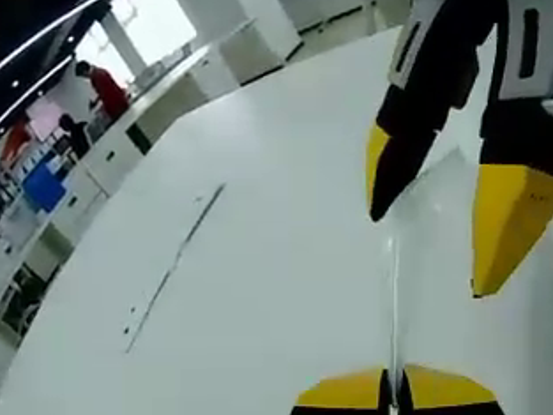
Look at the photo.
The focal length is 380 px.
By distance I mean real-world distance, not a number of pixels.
Q1. So how far is the spot at <218, 267> from the spot at <490, 145>? Roughly is fine.
A1. approximately 36 centimetres

Q2. Depth check: is the spot at <280, 378> in front of the spot at <69, 203> from the camera's point of view? Return a boolean.
A2. true

Q3. Could you estimate how far the spot at <465, 156> is from the camera? Roughly is fine.
A3. approximately 31 centimetres

